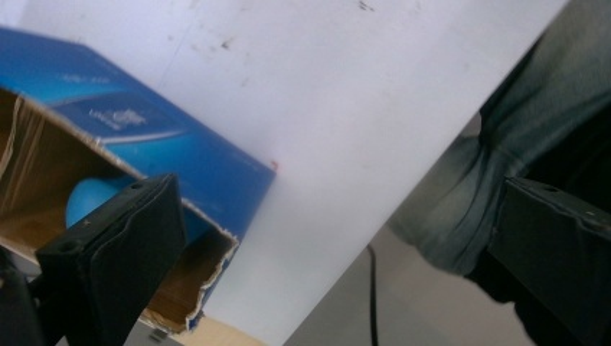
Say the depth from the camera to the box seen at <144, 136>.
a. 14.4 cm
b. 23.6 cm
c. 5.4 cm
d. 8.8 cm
b
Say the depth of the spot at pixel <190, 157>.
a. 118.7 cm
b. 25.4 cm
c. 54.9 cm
b
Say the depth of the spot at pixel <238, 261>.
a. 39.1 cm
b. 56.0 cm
a
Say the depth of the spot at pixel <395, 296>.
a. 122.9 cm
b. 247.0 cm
a
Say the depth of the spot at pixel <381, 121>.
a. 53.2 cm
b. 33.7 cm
b
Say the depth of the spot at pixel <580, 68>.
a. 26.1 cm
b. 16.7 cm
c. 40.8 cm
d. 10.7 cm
c
